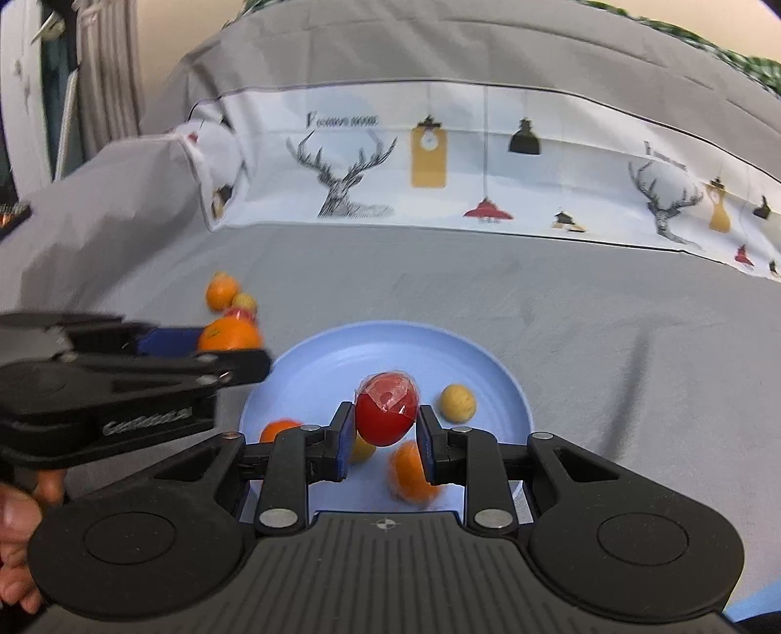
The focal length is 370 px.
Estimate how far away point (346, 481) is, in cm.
22.4
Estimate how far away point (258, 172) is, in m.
0.604
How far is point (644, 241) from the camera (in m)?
0.513
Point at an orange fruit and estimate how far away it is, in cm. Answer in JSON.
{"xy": [226, 333], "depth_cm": 18.6}
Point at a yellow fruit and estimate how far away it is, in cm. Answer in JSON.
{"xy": [457, 401], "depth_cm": 25.4}
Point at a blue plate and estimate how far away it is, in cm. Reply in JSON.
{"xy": [321, 373], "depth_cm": 29.8}
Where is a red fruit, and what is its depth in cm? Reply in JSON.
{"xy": [386, 404], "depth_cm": 13.8}
